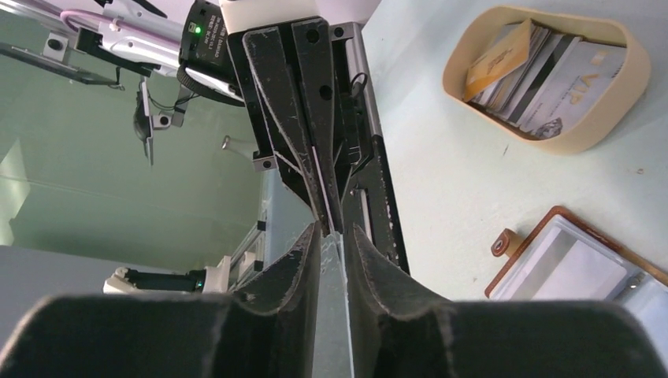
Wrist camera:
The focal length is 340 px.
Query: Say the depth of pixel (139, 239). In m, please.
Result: 1.9 m
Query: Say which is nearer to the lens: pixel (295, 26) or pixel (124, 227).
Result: pixel (295, 26)
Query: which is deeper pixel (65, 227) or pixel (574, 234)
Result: pixel (65, 227)
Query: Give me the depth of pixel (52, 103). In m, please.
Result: 1.4 m
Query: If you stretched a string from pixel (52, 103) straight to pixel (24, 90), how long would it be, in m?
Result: 0.1 m
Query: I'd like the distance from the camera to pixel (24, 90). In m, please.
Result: 1.4 m
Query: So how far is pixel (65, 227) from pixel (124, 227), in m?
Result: 0.3 m
